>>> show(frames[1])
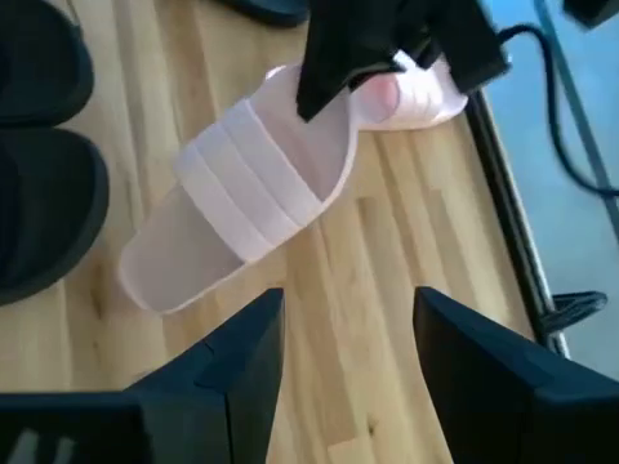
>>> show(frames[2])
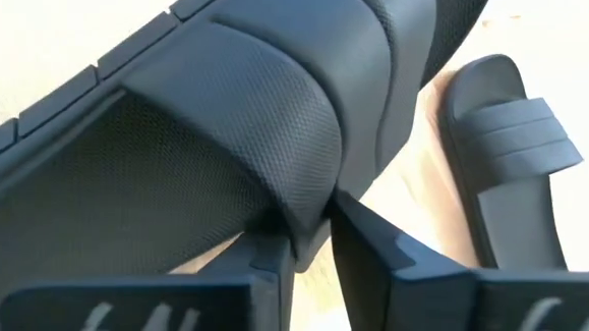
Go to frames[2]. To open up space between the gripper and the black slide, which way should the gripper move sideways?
Left

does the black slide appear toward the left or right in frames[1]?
Left

